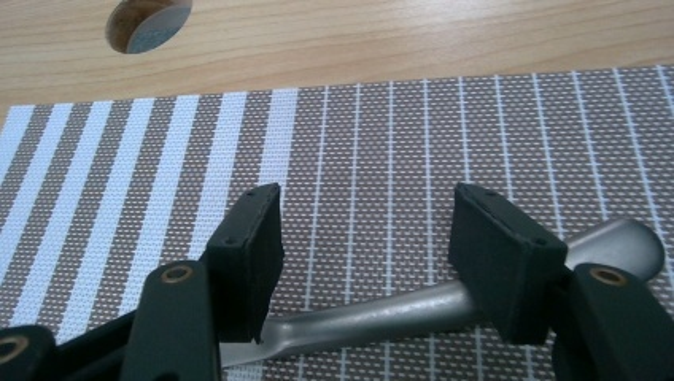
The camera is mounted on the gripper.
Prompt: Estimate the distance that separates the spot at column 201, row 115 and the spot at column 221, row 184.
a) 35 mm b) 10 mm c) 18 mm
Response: a) 35 mm

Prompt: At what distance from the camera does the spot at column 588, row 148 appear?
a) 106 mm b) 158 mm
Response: a) 106 mm

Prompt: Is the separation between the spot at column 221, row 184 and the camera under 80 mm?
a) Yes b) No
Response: b) No

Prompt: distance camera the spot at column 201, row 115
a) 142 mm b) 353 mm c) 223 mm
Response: a) 142 mm

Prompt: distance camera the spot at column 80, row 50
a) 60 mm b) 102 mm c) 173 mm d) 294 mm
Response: c) 173 mm

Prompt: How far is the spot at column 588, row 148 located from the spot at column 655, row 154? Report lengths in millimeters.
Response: 17 mm

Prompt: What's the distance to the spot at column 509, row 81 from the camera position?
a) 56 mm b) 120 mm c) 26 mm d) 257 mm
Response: b) 120 mm

